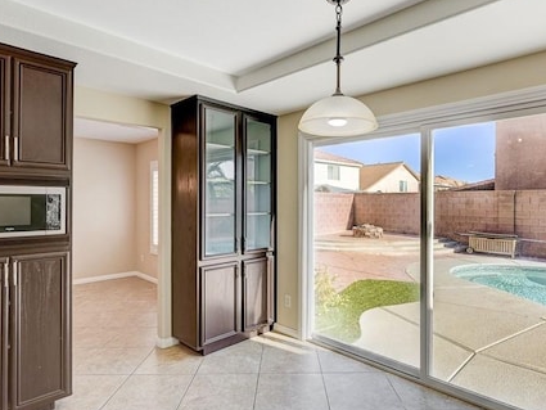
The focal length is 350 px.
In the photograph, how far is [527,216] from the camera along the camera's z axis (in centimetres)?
233

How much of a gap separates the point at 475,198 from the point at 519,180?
31 centimetres

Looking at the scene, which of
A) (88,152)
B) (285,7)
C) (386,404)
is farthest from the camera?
(88,152)

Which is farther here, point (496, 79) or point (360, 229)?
point (360, 229)

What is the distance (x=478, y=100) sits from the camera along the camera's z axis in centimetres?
247

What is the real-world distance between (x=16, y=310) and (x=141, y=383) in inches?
43.6

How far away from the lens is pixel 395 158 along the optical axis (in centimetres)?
307

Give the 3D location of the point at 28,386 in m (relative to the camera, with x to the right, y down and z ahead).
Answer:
(-1.60, 1.20, 2.35)

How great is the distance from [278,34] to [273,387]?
2628 mm

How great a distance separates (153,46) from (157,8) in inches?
21.3

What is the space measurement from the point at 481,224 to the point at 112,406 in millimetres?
3013

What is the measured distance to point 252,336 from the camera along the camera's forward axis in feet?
12.4

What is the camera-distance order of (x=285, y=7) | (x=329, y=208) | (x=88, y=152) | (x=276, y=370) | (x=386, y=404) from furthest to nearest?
1. (x=88, y=152)
2. (x=329, y=208)
3. (x=276, y=370)
4. (x=386, y=404)
5. (x=285, y=7)

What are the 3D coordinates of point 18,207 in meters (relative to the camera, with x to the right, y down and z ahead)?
(-1.64, 0.02, 2.36)

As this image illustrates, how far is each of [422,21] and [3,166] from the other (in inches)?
105

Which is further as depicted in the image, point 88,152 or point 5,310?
point 88,152

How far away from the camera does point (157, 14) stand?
7.30 ft

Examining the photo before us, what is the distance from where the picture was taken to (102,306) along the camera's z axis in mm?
5054

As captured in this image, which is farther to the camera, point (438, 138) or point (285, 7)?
point (438, 138)

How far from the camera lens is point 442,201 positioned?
8.99 ft

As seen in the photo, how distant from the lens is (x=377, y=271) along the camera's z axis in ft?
10.6

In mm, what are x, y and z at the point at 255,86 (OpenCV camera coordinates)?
(-142, -1004, 3035)

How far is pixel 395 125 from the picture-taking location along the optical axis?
299 centimetres
